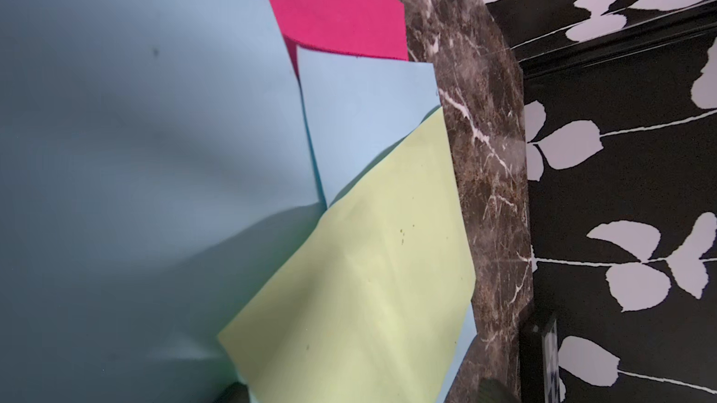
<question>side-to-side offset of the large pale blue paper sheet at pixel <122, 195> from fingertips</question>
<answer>6 centimetres left.</answer>
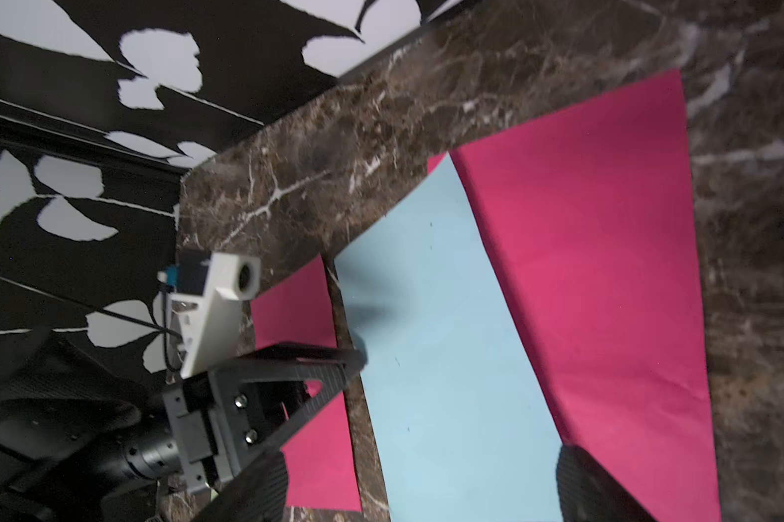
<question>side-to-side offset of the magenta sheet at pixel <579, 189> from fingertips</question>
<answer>9 centimetres right.</answer>
